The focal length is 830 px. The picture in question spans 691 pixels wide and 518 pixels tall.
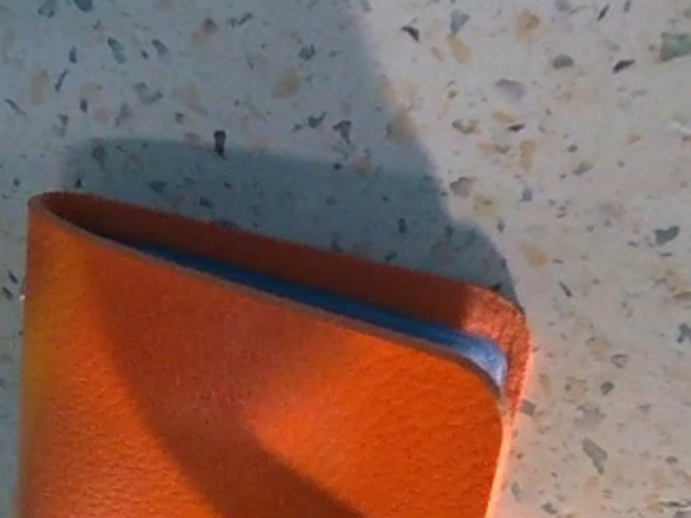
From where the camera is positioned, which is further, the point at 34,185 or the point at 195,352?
the point at 34,185

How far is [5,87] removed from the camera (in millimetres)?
124

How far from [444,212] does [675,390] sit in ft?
0.111

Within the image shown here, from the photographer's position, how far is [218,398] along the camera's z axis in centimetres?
10.1

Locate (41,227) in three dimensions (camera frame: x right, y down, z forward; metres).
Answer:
(-0.041, -0.004, 0.109)

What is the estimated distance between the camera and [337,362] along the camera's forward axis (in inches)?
3.75

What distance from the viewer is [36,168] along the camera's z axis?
125 mm

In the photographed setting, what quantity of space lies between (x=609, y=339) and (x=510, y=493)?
24mm

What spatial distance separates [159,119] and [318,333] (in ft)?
0.135

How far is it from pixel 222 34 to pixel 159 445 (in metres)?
0.054

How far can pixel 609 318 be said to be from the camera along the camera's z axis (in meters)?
0.099

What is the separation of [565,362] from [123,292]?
0.055m

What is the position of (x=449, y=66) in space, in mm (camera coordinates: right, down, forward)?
(12, -22, 101)

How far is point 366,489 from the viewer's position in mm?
97

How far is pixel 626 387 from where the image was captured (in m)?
0.099

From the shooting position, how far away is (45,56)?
12.0cm

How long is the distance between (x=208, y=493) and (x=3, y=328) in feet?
0.171

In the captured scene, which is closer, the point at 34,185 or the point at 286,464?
the point at 286,464

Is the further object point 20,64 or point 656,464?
point 20,64

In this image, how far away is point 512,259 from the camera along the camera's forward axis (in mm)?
102

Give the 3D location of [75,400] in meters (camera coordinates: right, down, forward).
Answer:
(-0.037, 0.019, 0.110)
